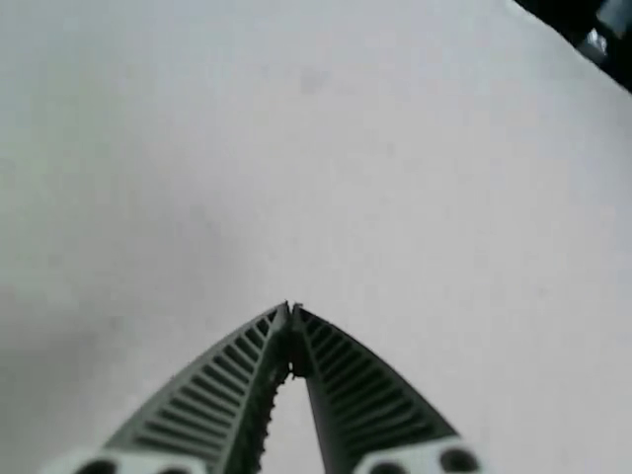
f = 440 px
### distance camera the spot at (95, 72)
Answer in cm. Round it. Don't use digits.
twenty centimetres

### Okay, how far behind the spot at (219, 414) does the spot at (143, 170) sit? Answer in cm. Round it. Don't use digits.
ten centimetres

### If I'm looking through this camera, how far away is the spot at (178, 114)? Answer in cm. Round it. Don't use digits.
twenty-one centimetres

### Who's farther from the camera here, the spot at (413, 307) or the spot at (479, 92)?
the spot at (479, 92)

